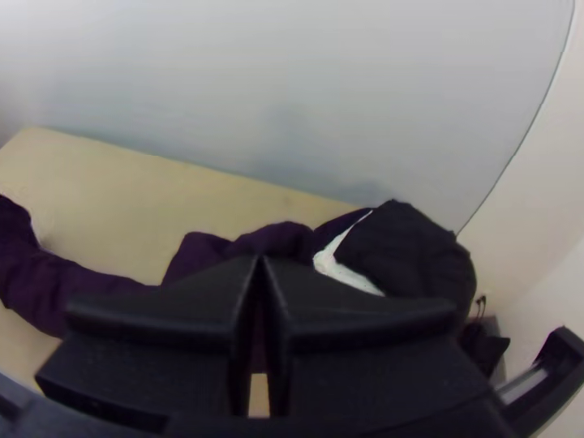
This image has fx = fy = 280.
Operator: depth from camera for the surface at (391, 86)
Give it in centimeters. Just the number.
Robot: 50.4
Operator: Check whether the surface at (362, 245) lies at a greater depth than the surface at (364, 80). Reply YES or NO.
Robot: NO
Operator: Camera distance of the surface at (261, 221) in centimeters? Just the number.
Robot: 56.5
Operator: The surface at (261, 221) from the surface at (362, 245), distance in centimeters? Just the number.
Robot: 23.4
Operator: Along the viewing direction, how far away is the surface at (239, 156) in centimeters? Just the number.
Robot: 65.4
